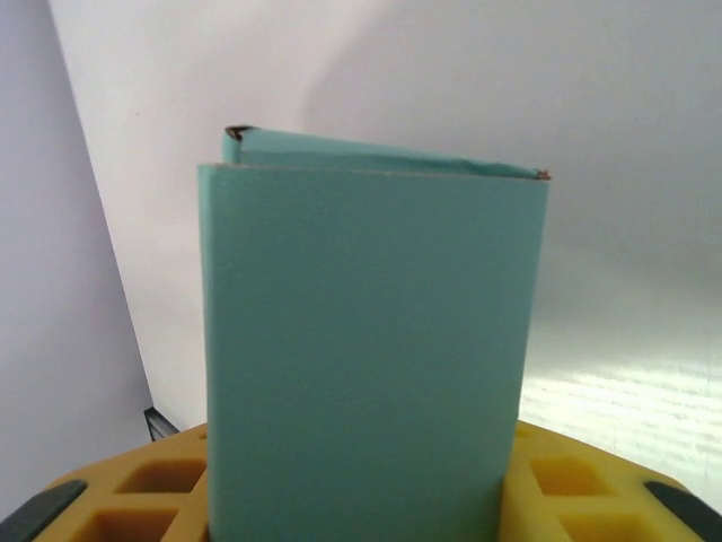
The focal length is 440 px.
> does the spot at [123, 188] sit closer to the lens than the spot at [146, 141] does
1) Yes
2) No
2
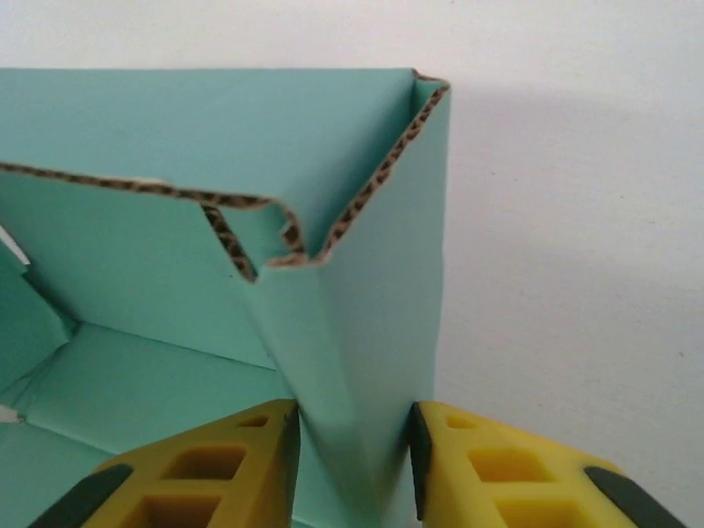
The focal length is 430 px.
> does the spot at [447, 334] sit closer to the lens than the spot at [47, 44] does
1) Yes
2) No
1
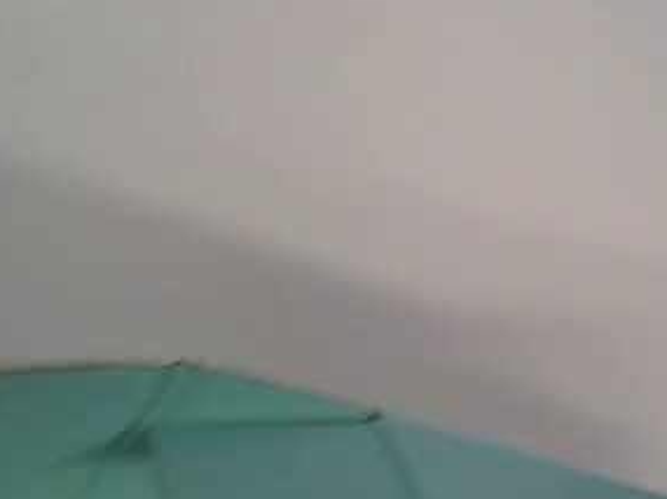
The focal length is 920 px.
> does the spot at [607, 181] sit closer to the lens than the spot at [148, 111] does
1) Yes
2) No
2
